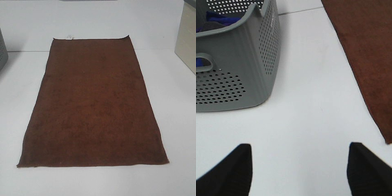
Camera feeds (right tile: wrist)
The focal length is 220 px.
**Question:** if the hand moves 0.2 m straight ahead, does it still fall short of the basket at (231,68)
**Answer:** yes

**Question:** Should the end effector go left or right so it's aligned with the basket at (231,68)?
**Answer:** With respect to the fingers, the basket at (231,68) is located on the left.

